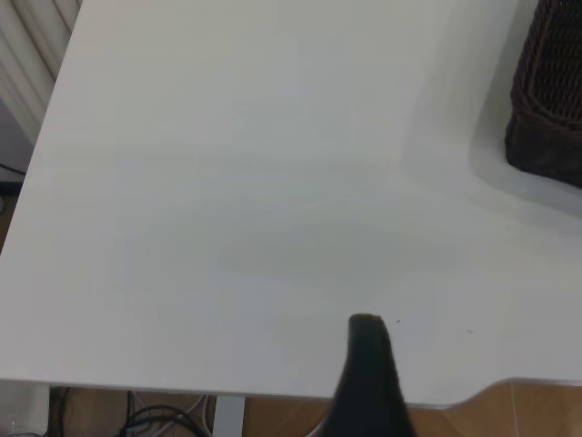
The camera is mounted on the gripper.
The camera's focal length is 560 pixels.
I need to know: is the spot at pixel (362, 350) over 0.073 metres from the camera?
Yes.
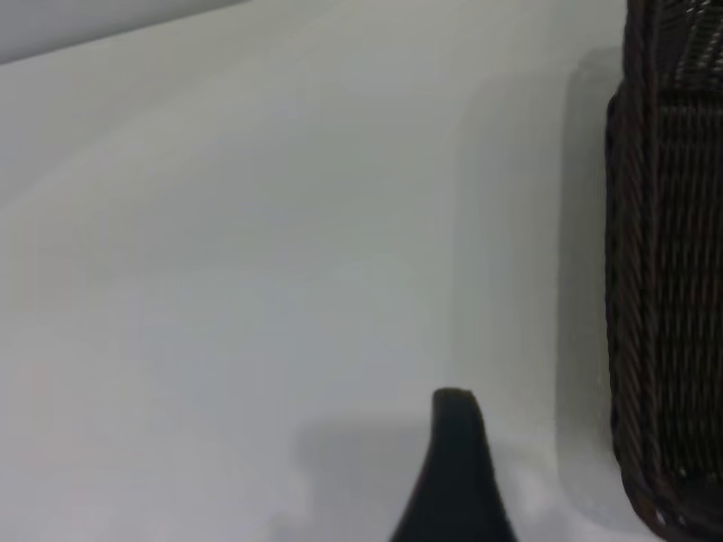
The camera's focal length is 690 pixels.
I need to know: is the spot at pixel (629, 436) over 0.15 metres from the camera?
Yes.
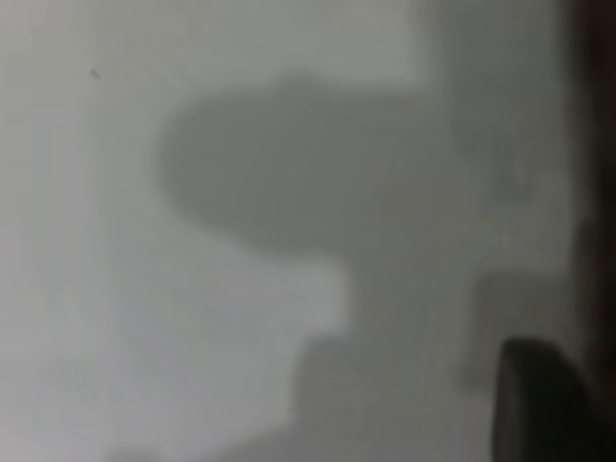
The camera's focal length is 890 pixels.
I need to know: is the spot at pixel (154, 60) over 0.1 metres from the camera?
Yes.
